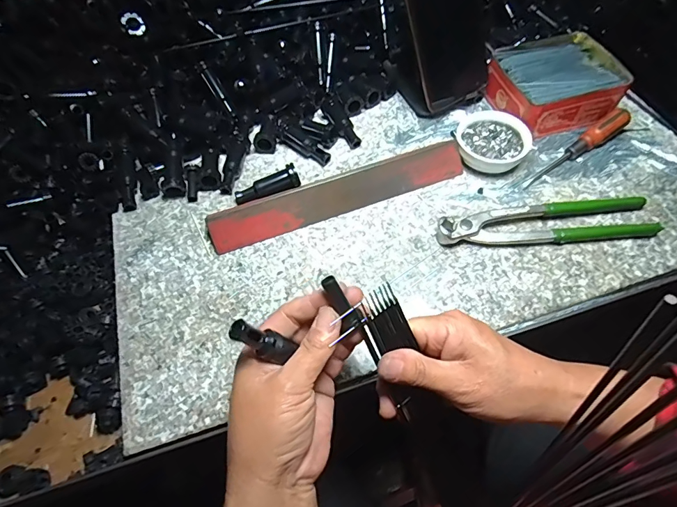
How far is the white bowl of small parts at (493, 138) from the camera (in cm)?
43.3
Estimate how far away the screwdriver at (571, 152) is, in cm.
42.7
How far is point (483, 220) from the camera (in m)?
0.379
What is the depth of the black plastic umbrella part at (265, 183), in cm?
42.0
